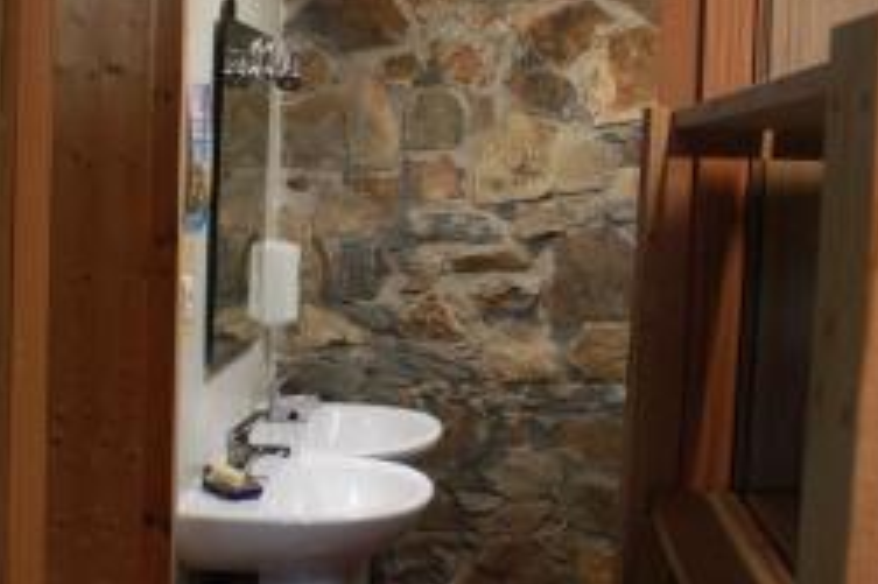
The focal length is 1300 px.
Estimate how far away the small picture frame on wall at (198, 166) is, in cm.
255.1
